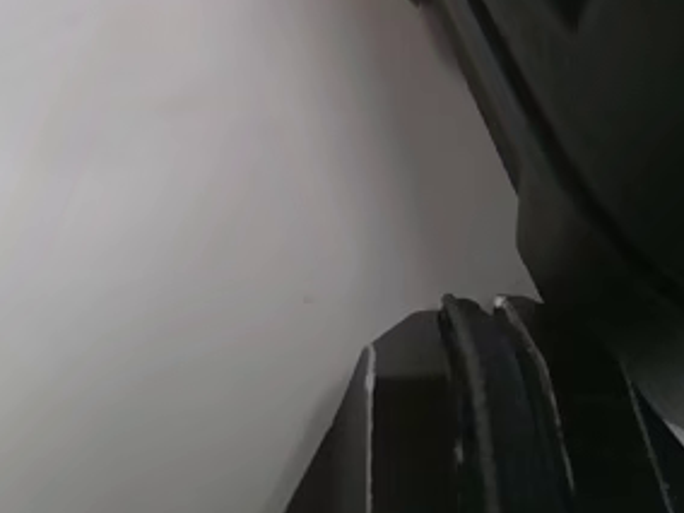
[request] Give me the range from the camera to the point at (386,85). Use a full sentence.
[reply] The point at (386,85) lies at roughly 112 millimetres from the camera.
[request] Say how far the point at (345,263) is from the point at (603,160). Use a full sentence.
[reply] The direct distance between the point at (345,263) and the point at (603,160) works out to 43 millimetres.
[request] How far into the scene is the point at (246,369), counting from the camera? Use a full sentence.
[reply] From where the picture was taken, the point at (246,369) is about 99 millimetres away.
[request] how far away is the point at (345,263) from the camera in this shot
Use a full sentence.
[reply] The z-distance from the camera to the point at (345,263) is 103 millimetres.
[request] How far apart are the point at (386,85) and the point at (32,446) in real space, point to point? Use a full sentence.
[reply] Measured point to point, the point at (386,85) and the point at (32,446) are 55 millimetres apart.
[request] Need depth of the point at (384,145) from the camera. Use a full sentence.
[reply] The depth at the point at (384,145) is 109 millimetres.
